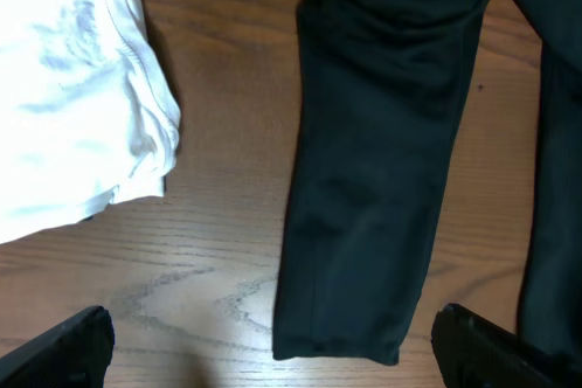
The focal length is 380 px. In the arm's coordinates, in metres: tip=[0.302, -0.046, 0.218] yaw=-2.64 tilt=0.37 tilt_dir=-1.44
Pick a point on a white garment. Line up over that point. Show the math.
White garment: at (40, 109)
Where the gripper would land: (235, 199)
Gap right in the picture ≈ -0.122 m
Gap up in the picture ≈ 0.066 m
Picture right, in the arm's axes = (cos(yaw), sin(yaw)) = (cos(-2.64), sin(-2.64)) = (-0.877, -0.481)
Picture up, in the arm's axes = (-sin(yaw), cos(yaw)) = (0.481, -0.877)
Move = gap right * picture right + gap up * picture up = -0.122 * (-0.877, -0.481) + 0.066 * (0.481, -0.877) = (0.139, 0.001) m
Goal = tip + move = (0.302, -0.046) + (0.139, 0.001) = (0.441, -0.045) m
Length of the move = sqrt(0.139^2 + 0.001^2) = 0.139 m
Lined up before moving (within 0.02 m)? 0.139 >= 0.02, so no
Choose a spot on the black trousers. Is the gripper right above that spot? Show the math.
Black trousers: at (390, 30)
Where the gripper would land: (235, 199)
Gap right in the picture ≈ 0.125 m
Gap up in the picture ≈ 0.141 m
Picture right, in the arm's axes = (cos(yaw), sin(yaw)) = (cos(-2.64), sin(-2.64)) = (-0.877, -0.481)
Picture up, in the arm's axes = (-sin(yaw), cos(yaw)) = (0.481, -0.877)
Move = gap right * picture right + gap up * picture up = 0.125 * (-0.877, -0.481) + 0.141 * (0.481, -0.877) = (-0.042, -0.184) m
Goal = tip + move = (0.302, -0.046) + (-0.042, -0.184) = (0.260, -0.230) m
Length of the move = sqrt((-0.042)^2 + (-0.184)^2) = 0.189 m
Lined up (within 0.02 m)? 0.189 >= 0.02, so no
